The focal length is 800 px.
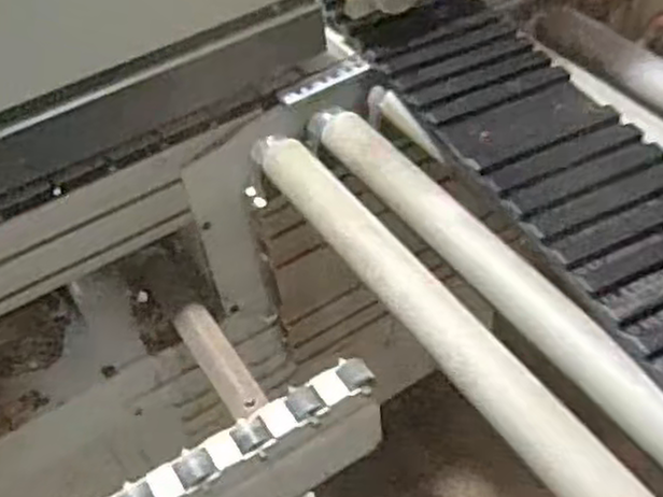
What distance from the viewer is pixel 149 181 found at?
0.952 meters

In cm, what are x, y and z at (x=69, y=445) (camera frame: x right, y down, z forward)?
(-35.8, 27.0, 110.3)

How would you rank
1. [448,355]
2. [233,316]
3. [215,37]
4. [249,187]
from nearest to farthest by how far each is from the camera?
[448,355], [215,37], [249,187], [233,316]

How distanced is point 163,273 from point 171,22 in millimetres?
408

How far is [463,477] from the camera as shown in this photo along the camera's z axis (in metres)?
1.538

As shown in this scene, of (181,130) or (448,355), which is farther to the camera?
(181,130)

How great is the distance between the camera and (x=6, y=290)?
0.931 m

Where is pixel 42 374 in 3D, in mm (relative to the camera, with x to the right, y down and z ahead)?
(-391, 172, 1095)

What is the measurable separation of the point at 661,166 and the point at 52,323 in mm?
834

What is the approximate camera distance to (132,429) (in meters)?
1.141

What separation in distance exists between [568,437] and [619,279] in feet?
0.517

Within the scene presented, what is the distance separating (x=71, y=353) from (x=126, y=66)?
45.2 centimetres

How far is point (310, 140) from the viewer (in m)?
0.950

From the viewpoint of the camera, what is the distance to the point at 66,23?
0.801m

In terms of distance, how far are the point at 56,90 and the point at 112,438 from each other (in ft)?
1.714

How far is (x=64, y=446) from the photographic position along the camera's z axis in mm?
1100

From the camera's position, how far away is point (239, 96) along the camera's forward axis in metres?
0.951

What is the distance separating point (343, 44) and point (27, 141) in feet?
1.307

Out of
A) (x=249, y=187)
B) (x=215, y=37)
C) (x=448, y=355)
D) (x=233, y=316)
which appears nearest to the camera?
(x=448, y=355)

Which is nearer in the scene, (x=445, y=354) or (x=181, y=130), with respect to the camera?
(x=445, y=354)

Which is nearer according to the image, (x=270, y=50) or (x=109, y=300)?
(x=270, y=50)

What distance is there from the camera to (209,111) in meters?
0.946

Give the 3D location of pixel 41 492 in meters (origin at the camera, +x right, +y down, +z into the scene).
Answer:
(-0.405, 0.341, 1.128)
